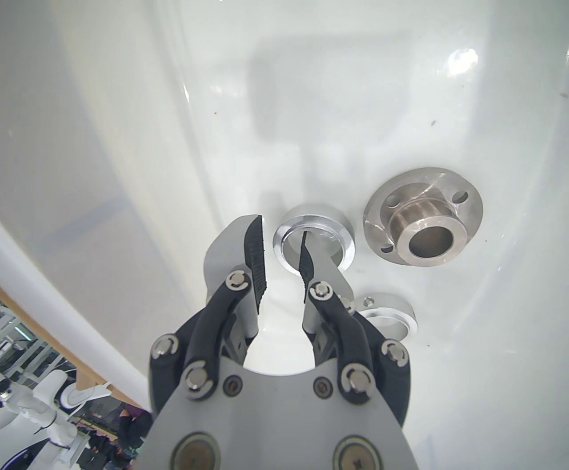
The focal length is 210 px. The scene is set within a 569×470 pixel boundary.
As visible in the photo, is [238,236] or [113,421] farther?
[113,421]

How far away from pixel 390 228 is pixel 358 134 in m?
0.049

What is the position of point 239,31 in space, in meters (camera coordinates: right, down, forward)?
(-0.017, -0.090, 0.088)

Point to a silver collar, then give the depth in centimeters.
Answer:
(400,307), 14.5 centimeters

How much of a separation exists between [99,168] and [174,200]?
52 millimetres

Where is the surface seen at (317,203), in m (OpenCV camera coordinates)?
(0.024, -0.020, 0.125)

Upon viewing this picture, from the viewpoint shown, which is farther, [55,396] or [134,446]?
[134,446]

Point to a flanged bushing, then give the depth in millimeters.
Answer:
(422, 218), 92 millimeters

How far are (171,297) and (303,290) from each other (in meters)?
0.123

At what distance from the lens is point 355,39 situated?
0.266ft

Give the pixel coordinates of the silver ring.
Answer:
(310,213)

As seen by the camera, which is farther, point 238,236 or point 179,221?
point 179,221

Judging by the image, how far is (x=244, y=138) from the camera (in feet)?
0.373

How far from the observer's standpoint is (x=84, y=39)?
0.332 ft

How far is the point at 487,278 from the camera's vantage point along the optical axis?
0.126 meters

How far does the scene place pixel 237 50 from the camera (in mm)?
92

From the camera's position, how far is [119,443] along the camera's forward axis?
2.059 metres

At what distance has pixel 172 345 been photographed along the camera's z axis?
7.1cm

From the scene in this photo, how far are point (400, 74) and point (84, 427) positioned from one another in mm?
5000

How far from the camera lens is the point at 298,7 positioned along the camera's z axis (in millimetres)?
79
